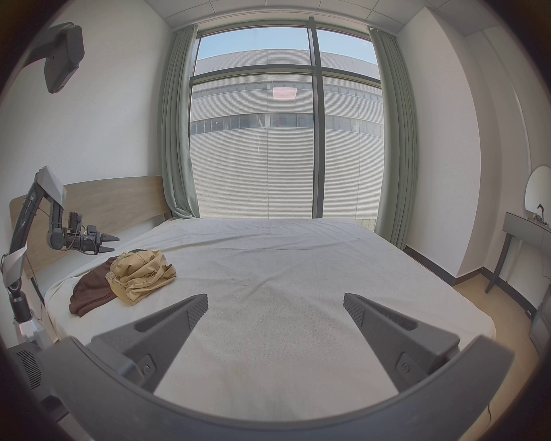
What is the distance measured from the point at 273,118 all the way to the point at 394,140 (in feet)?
4.231

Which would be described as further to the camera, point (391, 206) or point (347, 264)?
point (391, 206)

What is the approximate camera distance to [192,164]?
4.786 feet

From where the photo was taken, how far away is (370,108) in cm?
123.2

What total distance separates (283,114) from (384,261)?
1590mm

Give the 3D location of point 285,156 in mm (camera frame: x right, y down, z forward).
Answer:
(103, -675, 1490)

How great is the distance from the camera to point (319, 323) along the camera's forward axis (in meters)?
0.359

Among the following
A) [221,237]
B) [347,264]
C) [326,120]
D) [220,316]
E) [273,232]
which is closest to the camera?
[220,316]

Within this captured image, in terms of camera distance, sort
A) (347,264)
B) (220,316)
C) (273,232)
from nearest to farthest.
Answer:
(220,316) < (347,264) < (273,232)

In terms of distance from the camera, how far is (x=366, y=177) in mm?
1411

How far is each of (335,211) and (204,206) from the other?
1.431 meters

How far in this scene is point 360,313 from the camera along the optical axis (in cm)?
7.5

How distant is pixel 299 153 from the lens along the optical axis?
4.865ft

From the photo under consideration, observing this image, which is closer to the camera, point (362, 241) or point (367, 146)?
point (362, 241)

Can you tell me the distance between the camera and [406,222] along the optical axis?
1354mm

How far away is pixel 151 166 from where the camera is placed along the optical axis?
47.46 inches

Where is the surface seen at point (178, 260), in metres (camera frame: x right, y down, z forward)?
(-0.498, 0.204, 0.672)

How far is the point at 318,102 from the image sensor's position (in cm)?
120.6

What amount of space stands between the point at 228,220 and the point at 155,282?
101.3cm

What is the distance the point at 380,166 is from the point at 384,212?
20.01 inches

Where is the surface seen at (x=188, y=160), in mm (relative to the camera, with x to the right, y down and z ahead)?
(-901, -624, 1345)

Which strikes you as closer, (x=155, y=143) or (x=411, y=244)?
(x=155, y=143)

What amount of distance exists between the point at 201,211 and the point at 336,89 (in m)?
2.034
